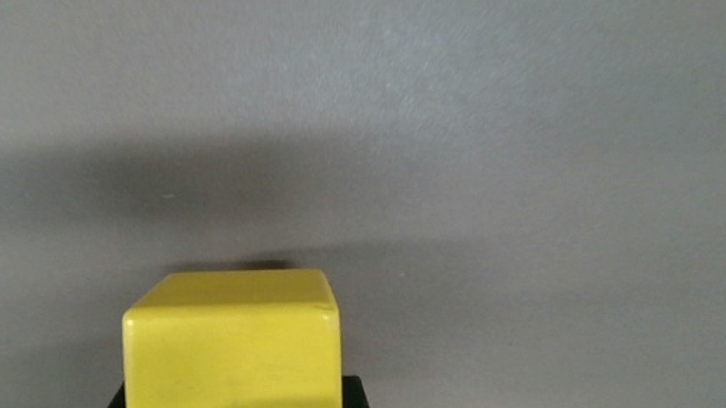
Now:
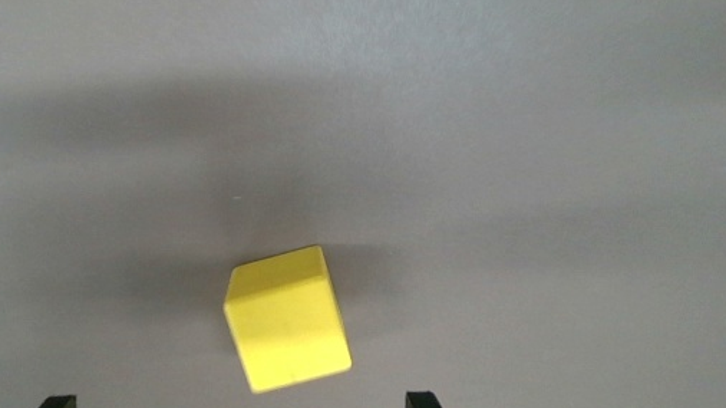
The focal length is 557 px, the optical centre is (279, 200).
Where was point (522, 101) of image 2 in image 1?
[595, 37]
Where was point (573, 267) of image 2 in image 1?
[685, 298]
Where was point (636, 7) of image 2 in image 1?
out of view
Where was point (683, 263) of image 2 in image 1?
out of view
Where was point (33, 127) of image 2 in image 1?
out of view
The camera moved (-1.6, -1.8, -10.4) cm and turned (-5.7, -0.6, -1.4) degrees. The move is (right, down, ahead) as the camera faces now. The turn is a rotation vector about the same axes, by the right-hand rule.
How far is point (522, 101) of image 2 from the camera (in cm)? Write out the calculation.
In image 1: (595, 37)
Lens distortion: small
Without the rotation = (595, 37) rotated by (5.7, 0.6, 1.4) degrees = (619, -18)
Disparity in y = -18 - 101 = -119 px
Pixels from centre = -18 - 200 = -218 px
Depth = (focal length * move down - pixels from centre * move ahead) / disparity = (557 * (-1.8) - (-218) * (-10.4)) / (-119) = (-1002.6 - 2267.2) / (-119) = -3269.8 / (-119) = 27.5 cm
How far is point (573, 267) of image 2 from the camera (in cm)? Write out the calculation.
In image 1: (685, 298)
Lens distortion: small
Without the rotation = (685, 298) rotated by (5.7, 0.6, 1.4) degrees = (687, 252)
Disparity in x = 687 - 573 = 114 px
Pixels from centre = 687 - 279 = 408 px
Depth = (focal length * move right - pixels from centre * move ahead) / disparity = (557 * (-1.6) - 408 * (-10.4)) / 114 = (-891.2 - (-4243.2)) / 114 = 3352 / 114 = 29.4 cm
